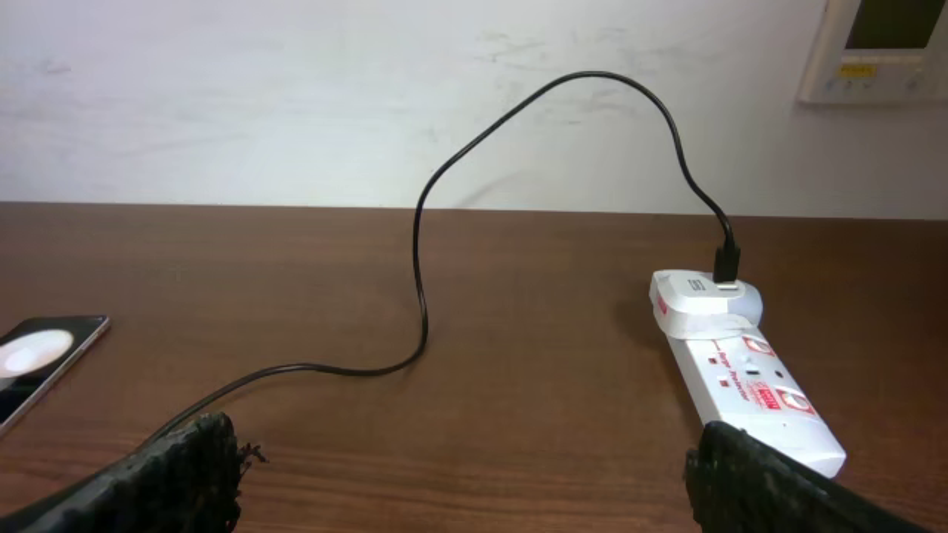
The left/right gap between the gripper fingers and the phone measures 340 mm to the left.
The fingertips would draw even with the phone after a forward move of 244 mm.
